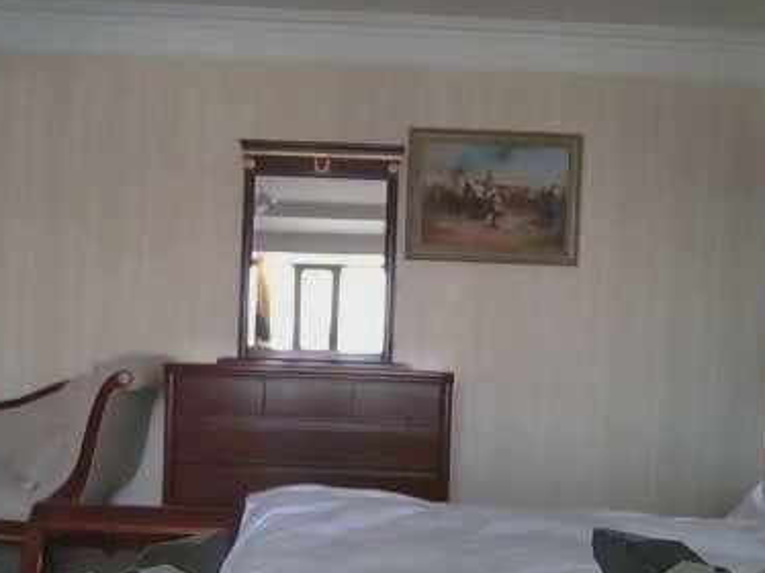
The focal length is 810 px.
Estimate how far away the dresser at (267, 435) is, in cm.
326.6
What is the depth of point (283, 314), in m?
3.697
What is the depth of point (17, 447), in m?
3.534
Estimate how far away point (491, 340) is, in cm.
375.2
